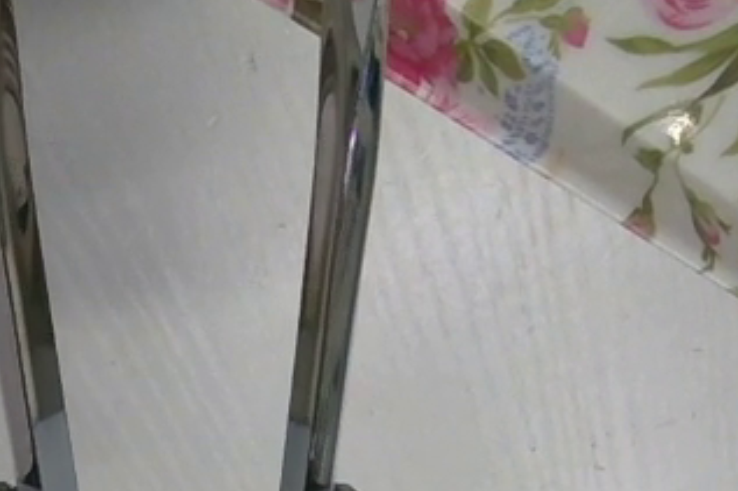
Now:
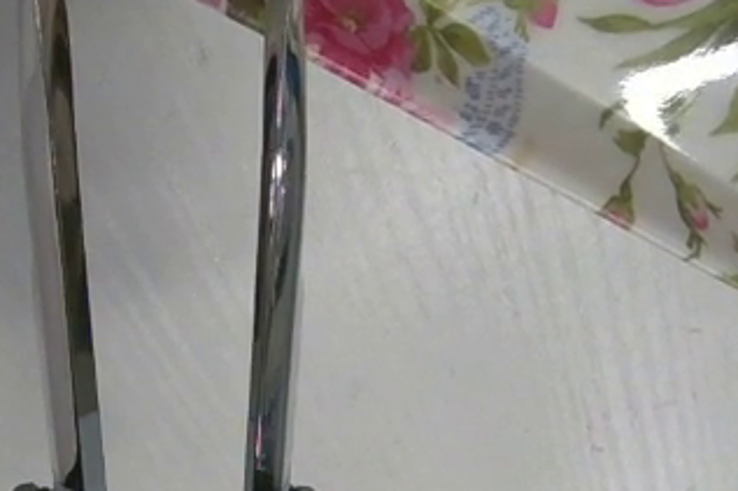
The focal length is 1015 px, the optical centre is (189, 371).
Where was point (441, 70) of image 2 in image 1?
[483, 82]
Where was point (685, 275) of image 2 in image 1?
[695, 291]
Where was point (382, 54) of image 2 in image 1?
[431, 63]
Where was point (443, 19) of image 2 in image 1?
[483, 35]
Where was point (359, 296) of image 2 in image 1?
[383, 309]
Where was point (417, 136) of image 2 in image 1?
[451, 148]
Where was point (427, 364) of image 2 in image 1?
[443, 379]
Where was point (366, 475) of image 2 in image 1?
out of view
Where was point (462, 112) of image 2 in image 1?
[502, 121]
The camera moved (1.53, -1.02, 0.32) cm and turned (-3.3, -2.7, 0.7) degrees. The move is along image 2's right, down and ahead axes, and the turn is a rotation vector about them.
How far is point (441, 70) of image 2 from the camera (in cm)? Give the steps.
In image 1: (483, 82)
Lens distortion: small
Without the rotation = (483, 82) rotated by (3.3, 2.7, -0.7) degrees = (538, 9)
Parallax in x = 538 - 441 = 97 px
Pixels from centre = 538 - 189 = 349 px
Depth = (focal length * move right - pixels from centre * move ahead) / parallax = (1015 * 1.53 - 349 * 0.32) / 97 = (1552.95 - 111.68) / 97 = 1441.27 / 97 = 14.9 cm
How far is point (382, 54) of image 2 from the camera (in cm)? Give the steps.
In image 1: (431, 63)
Lens distortion: small
Without the rotation = (431, 63) rotated by (3.3, 2.7, -0.7) degrees = (483, -10)
Parallax in x = 483 - 382 = 101 px
Pixels from centre = 483 - 189 = 294 px
Depth = (focal length * move right - pixels from centre * move ahead) / parallax = (1015 * 1.53 - 294 * 0.32) / 101 = (1552.95 - 94.08) / 101 = 1458.87 / 101 = 14.4 cm
